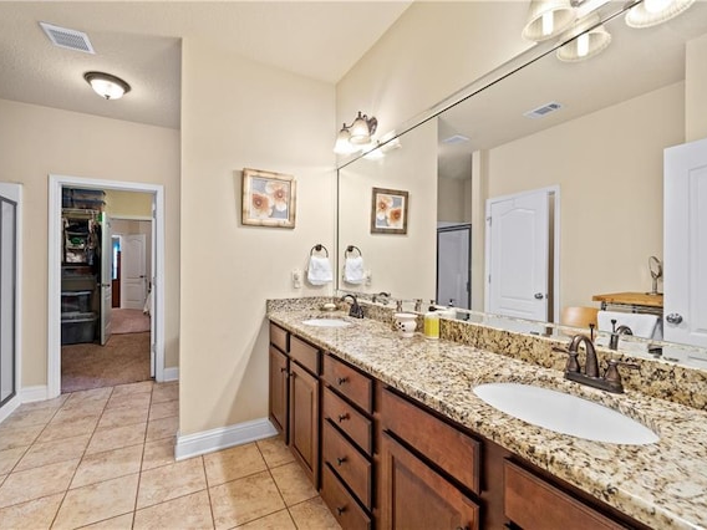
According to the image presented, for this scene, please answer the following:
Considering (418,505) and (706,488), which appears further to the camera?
(418,505)

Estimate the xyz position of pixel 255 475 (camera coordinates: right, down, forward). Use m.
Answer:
(-0.58, 1.24, 1.96)

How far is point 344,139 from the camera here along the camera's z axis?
2.41 m

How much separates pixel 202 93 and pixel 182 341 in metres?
1.65

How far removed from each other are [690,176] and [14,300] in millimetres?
4293

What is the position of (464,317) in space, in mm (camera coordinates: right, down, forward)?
(526, 251, 1612)

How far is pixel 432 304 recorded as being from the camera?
1818 millimetres

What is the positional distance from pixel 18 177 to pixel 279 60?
8.50ft

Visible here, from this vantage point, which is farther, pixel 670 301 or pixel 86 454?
pixel 86 454

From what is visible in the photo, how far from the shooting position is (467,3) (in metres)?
1.59

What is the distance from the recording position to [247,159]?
2370 mm

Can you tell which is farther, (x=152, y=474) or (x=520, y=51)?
(x=152, y=474)

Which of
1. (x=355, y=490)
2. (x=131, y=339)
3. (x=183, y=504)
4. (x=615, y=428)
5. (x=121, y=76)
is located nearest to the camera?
(x=615, y=428)

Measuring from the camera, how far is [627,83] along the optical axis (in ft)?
3.47

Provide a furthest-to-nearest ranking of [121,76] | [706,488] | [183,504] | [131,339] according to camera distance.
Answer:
[131,339] → [121,76] → [183,504] → [706,488]

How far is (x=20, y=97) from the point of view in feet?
9.26

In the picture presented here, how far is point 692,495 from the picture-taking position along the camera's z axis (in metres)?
0.54

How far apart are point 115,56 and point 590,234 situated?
120 inches

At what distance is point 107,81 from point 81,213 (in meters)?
3.10

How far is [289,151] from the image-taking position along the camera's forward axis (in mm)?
2542

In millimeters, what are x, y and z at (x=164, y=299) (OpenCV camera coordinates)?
(-1980, 360, 3462)

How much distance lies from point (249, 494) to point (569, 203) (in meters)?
2.05

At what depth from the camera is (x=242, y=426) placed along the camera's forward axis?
7.67 feet
